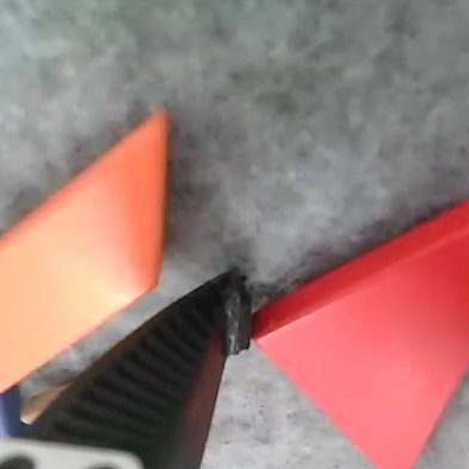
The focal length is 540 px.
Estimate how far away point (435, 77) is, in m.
0.087
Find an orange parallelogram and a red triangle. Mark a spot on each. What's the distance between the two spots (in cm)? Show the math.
Orange parallelogram: pixel (76, 258), depth ≈ 10.1 cm
Red triangle: pixel (419, 306), depth ≈ 10.9 cm
Gap across the image ≈ 6.7 cm
Depth gap = 10.9 − 10.1 = 0.8 cm
Total distance = √(gap across the image² + depth gap²) = √(6.7² + 0.8²) = 6.7 cm
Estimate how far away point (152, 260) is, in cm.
10.2
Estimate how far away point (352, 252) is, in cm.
10.7
